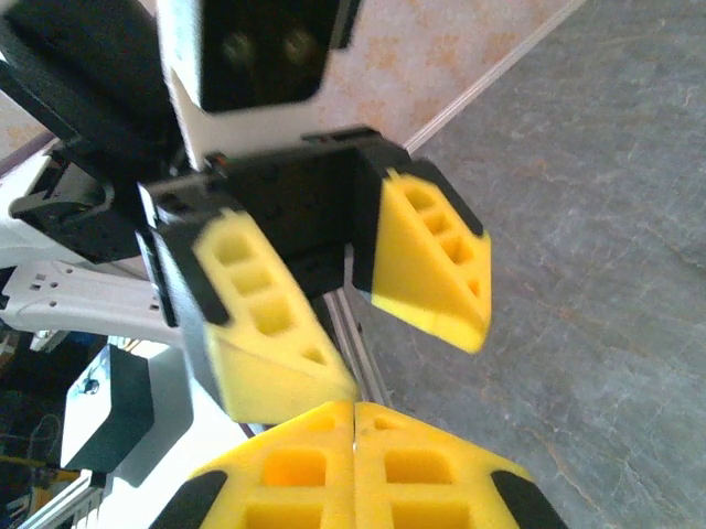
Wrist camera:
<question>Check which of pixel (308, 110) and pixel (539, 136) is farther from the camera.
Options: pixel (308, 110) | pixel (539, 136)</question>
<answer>pixel (539, 136)</answer>
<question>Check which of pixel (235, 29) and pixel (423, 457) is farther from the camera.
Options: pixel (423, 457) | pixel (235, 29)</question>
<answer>pixel (235, 29)</answer>
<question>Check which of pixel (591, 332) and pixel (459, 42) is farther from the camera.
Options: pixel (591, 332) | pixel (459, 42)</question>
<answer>pixel (459, 42)</answer>
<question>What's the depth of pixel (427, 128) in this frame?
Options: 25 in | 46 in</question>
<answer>25 in</answer>
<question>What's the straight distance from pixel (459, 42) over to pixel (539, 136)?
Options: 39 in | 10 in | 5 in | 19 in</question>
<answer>10 in</answer>
